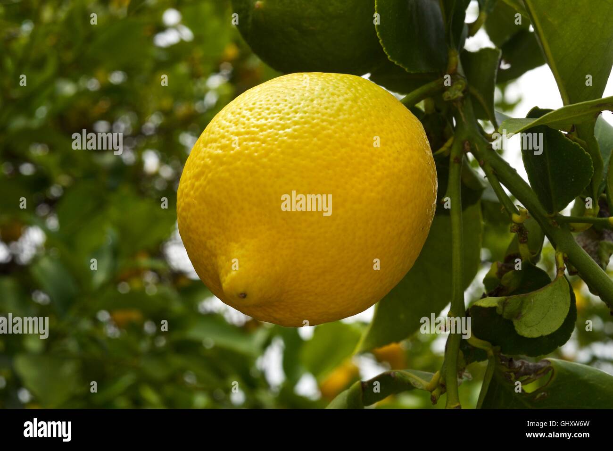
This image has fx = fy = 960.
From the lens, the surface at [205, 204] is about 10.0 in away.
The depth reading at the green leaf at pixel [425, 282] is 12.7 in.
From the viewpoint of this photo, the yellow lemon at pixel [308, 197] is 9.7 in away.
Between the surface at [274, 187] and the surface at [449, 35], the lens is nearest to the surface at [274, 187].
